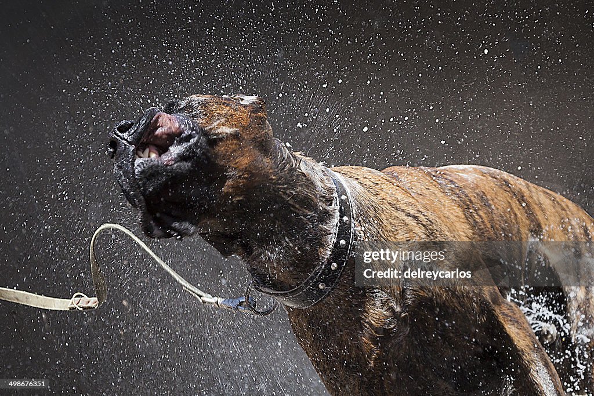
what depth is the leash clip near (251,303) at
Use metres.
The camera is separated from the leash clip near (251,303) by 1.467 m.
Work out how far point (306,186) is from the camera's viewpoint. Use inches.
Relative to the camera, point (306,186) sits at a depth of 53.0 in.
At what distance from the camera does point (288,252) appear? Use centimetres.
The depth of point (288,252) is 134.5 cm.
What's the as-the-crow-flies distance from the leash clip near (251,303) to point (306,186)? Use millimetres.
A string stretched from the leash clip near (251,303) to point (306,186) would measure 225 mm.
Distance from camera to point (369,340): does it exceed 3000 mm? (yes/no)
No.
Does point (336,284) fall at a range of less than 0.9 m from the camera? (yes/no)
No.
